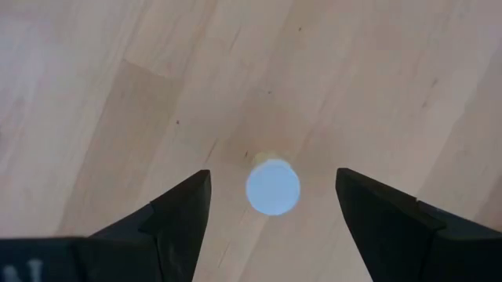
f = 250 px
(1) How far in front of the end effector tip, along its axis, is the white-capped bottle? A rough figure will do.
Solution: approximately 1 cm
(2) up or down in the cam view to aim at the white-capped bottle
Solution: down
